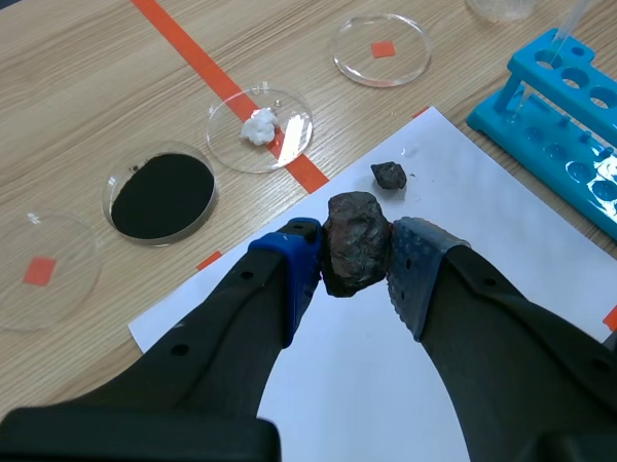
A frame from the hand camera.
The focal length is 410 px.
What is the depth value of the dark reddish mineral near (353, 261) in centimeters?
around 13.8 cm

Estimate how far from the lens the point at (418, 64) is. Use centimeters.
around 37.1 cm

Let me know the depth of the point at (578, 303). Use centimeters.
around 27.4 cm

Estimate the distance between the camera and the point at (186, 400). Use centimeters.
around 6.7 cm

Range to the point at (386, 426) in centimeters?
around 24.5 cm

